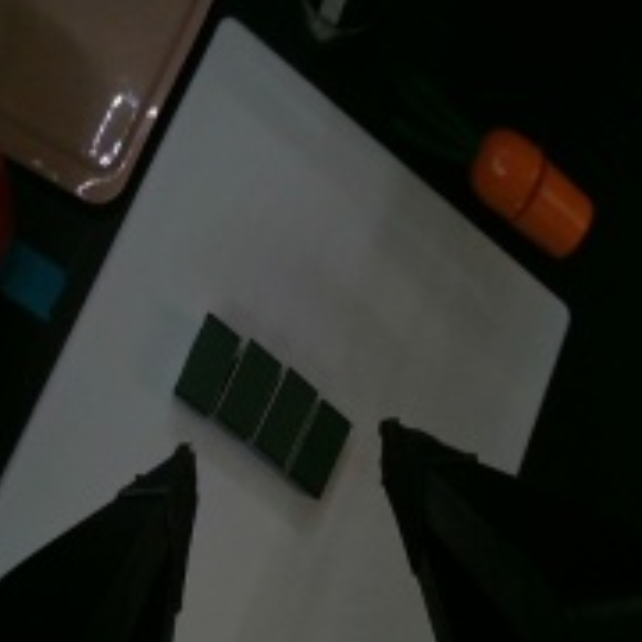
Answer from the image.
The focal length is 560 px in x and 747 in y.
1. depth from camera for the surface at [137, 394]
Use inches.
About 11.6in from the camera.
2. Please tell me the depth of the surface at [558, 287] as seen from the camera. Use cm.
The depth is 35.9cm.
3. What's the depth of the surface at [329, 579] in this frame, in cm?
Around 31.0cm.
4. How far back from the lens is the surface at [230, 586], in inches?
About 11.7in.
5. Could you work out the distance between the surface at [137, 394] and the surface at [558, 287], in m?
~0.258m
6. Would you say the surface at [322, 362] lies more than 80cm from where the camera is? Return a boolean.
false
